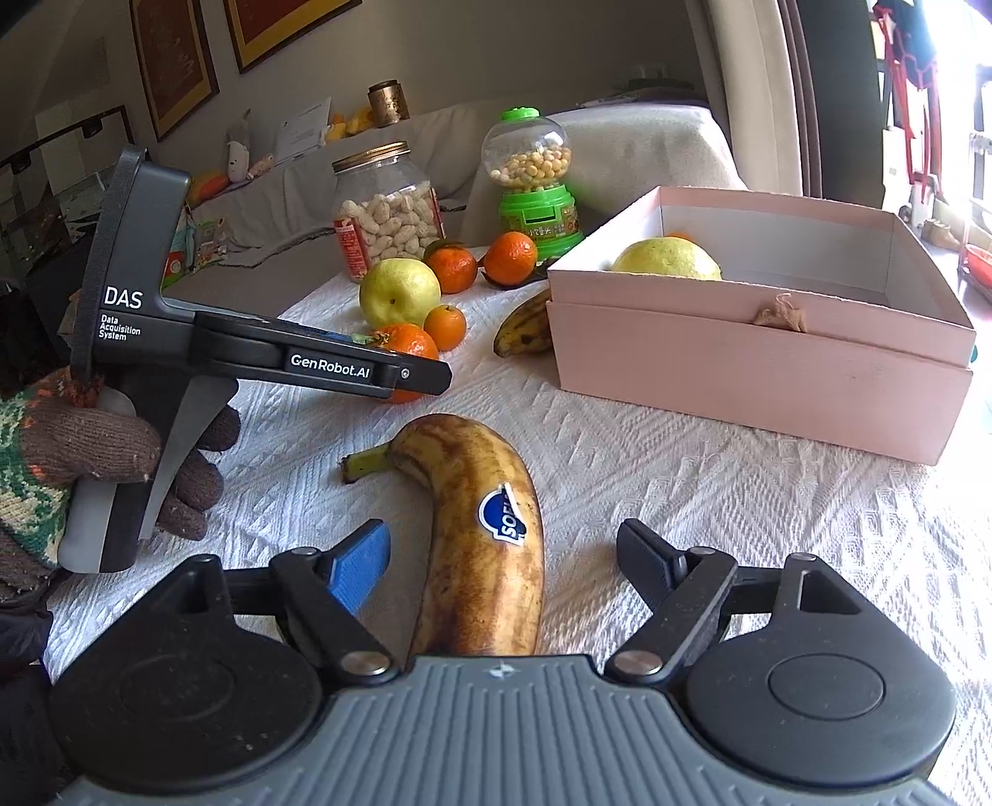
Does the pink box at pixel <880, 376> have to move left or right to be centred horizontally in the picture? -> left
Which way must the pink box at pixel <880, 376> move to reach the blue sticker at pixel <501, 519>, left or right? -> left
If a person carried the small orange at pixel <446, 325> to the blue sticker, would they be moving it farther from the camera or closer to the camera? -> closer
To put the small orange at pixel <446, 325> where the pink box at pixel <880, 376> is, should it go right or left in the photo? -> right
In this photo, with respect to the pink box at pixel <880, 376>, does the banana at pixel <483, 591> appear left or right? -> left
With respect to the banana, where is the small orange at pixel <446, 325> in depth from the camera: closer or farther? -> farther
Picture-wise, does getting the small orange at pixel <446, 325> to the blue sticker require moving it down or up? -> down
